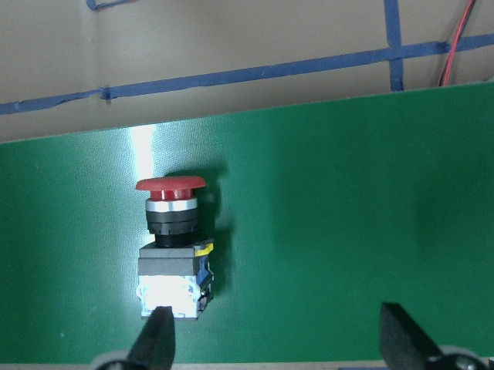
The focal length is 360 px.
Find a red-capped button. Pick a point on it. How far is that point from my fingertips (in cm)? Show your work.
Where the fingertips would meet: at (275, 314), depth ≈ 16.0 cm
Red-capped button: at (174, 188), depth ≈ 20.2 cm
Ahead = object depth − fingertip depth = 20.2 − 16.0 = 4.2 cm
Right of the fingertips ≈ -5.4 cm
Down from the fingertips ≈ -5.6 cm
Straight-line distance = √(ahead² + right² + down²) = √(4.2² + (-5.4)² + (-5.6)²) = 8.8 cm
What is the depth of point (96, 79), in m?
0.31
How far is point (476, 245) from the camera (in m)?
0.20
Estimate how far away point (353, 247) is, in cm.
20.8
